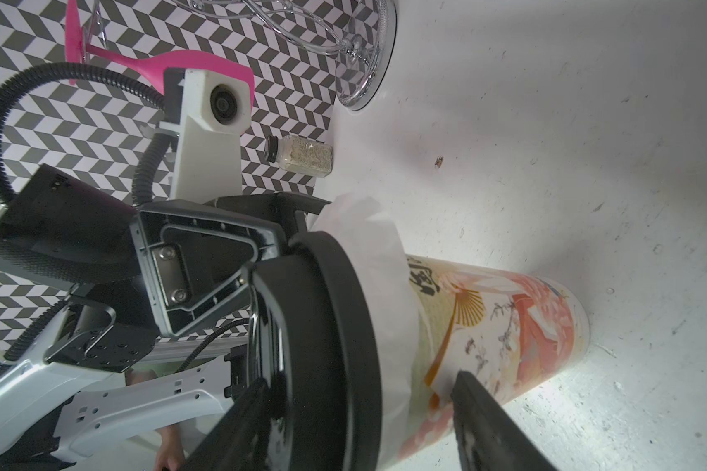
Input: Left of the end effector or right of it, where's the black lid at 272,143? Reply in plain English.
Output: Should be left.
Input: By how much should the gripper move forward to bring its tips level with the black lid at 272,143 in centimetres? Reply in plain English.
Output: About 40.2cm, forward only.
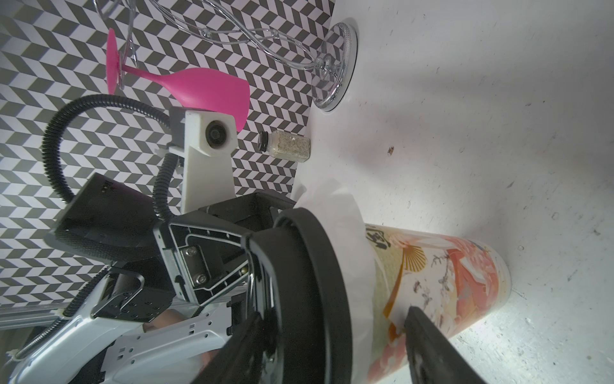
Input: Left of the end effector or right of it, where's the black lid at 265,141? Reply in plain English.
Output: Should be left.
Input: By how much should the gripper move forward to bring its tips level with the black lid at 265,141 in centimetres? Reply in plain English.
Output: About 40.6cm, forward only.
